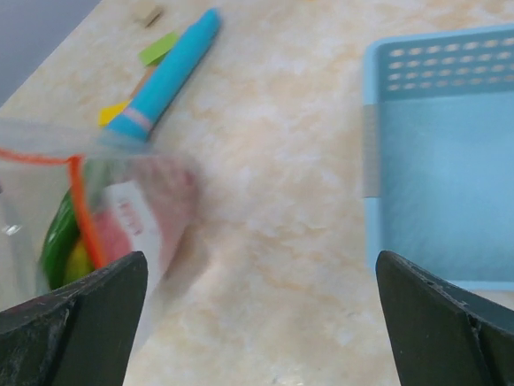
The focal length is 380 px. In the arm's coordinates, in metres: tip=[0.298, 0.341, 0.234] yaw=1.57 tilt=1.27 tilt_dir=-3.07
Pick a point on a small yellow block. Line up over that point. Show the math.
Small yellow block: pixel (108, 112)
Where the gripper would land: (317, 318)
Error right in the picture ≈ -0.241 m
Error up in the picture ≈ 0.244 m
Picture right, in the arm's axes = (cos(yaw), sin(yaw)) = (cos(1.57), sin(1.57)) = (0.001, 1.000)
Picture up, in the arm's axes = (-sin(yaw), cos(yaw)) = (-1.000, 0.001)
Move = error right · picture right + error up · picture up = -0.241 · (0.001, 1.000) + 0.244 · (-1.000, 0.001) = (-0.244, -0.241) m
Target = tip + move = (0.298, 0.341) + (-0.244, -0.241) = (0.054, 0.100) m
Distance to move = √((-0.244)² + (-0.241)²) = 0.343 m
Already lined up (within 0.02 m)? 0.343 ≥ 0.02, so no
